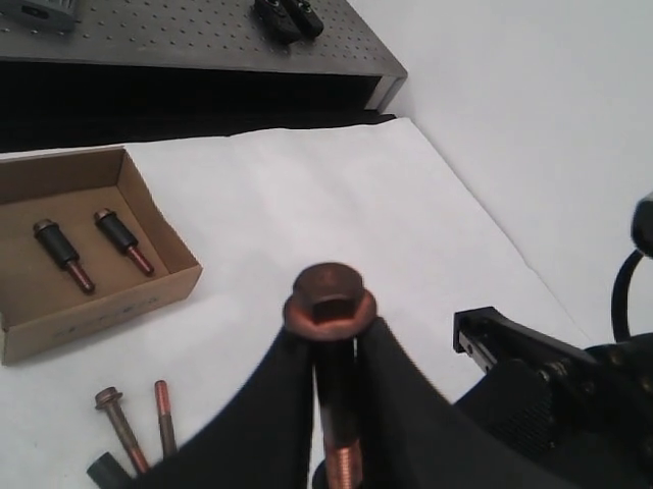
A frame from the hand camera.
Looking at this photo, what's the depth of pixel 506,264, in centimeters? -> Around 71.4 centimeters
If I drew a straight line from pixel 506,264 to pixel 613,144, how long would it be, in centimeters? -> Around 20.5 centimeters
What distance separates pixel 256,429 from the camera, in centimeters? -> Around 7.3 centimeters
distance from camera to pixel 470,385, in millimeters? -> Around 543 millimeters
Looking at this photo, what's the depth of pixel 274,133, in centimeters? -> Around 64.3 centimeters
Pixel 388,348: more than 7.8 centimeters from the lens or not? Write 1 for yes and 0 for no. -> 1
